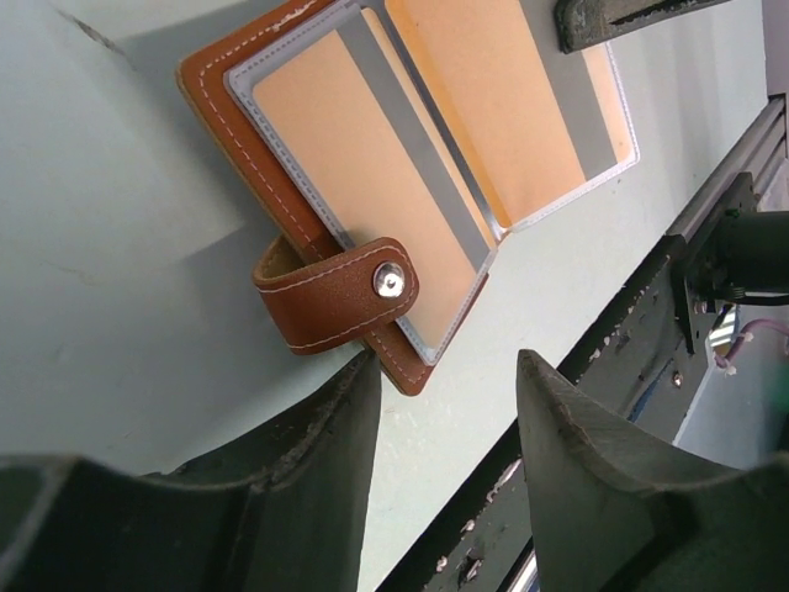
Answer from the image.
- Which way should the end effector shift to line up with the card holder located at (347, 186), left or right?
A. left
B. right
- A
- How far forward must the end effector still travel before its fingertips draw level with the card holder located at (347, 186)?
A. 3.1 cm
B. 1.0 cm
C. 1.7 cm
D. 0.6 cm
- A
